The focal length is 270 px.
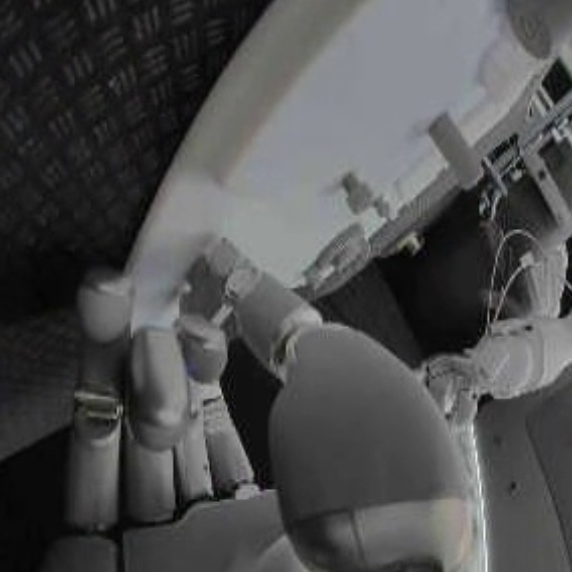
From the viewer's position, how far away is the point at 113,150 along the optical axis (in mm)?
64

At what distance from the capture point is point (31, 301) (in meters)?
0.07

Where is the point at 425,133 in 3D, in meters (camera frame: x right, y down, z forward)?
(0.090, -0.080, 0.156)

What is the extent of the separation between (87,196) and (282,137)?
0.06 m

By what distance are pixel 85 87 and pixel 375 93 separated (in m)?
0.09

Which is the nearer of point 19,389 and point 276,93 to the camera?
point 276,93

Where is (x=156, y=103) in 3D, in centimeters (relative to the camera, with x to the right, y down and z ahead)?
(-3.4, -4.1, 6.3)

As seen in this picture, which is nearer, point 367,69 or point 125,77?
point 125,77

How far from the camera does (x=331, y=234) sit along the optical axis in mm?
253

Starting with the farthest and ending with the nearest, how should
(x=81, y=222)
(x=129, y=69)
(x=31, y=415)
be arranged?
(x=31, y=415)
(x=81, y=222)
(x=129, y=69)

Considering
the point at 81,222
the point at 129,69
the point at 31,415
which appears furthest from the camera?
the point at 31,415

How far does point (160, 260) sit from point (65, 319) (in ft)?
0.16

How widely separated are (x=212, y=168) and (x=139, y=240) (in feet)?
0.12

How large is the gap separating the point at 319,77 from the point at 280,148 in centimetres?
2.2

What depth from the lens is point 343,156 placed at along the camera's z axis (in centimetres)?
11.4

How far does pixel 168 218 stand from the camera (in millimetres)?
89

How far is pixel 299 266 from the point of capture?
0.27 m

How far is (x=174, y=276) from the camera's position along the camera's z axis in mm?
122

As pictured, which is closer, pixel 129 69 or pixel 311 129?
pixel 129 69

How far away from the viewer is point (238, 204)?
0.11m

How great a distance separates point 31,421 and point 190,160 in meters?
0.18

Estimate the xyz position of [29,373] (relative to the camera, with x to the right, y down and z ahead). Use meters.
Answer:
(-0.129, 0.030, 0.094)

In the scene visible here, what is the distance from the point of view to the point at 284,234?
0.568 ft
